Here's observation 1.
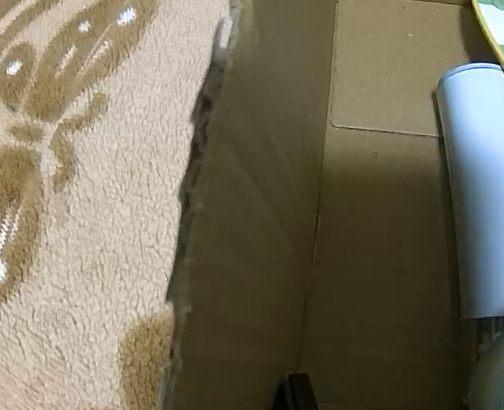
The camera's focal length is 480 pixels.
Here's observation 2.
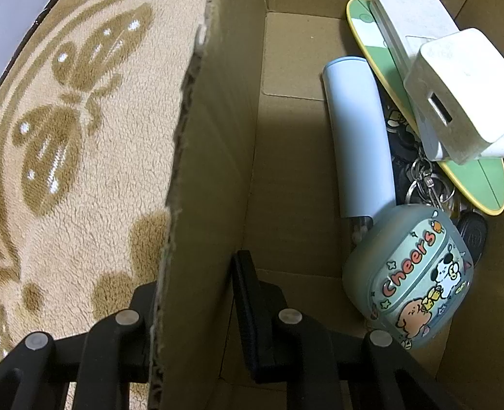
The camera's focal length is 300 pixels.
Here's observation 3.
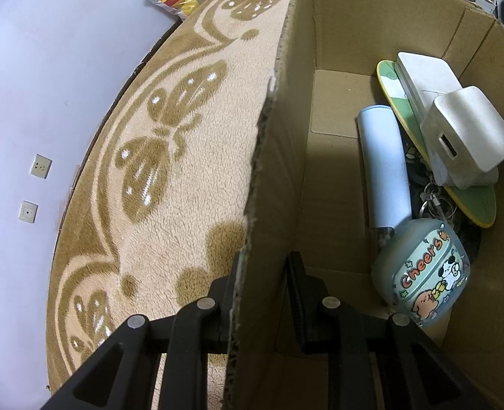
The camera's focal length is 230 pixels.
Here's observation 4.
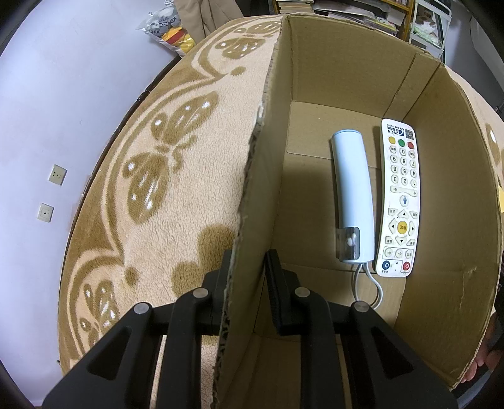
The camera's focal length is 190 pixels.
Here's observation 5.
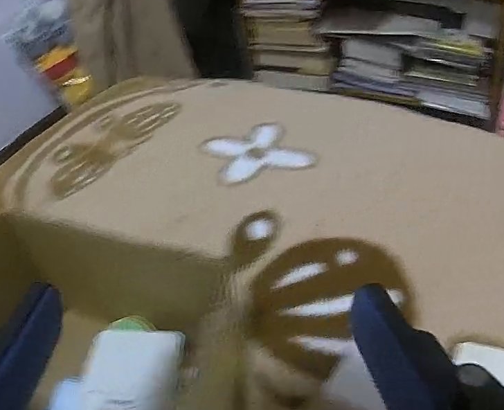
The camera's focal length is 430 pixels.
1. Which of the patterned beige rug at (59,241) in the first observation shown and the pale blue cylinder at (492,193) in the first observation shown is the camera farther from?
The patterned beige rug
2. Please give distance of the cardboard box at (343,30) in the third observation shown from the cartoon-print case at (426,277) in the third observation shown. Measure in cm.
16.9 cm
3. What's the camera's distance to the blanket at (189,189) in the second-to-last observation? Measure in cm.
19.6 cm
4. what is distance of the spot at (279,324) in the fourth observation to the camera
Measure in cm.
6.4 cm
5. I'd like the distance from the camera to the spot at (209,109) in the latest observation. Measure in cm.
48.7 cm
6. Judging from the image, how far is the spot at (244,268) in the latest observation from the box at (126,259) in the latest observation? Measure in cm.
11.6 cm
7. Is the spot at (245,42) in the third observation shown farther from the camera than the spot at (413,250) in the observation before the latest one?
Yes
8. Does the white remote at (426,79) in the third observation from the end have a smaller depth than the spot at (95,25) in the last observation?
Yes
